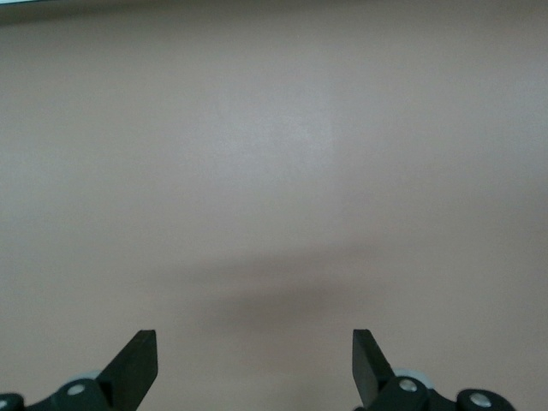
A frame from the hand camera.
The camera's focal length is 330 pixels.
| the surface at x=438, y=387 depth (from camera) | 61.4 centimetres |
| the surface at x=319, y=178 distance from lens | 58.6 centimetres |
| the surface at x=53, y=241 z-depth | 59.2 centimetres |
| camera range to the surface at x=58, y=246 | 59.3 centimetres |
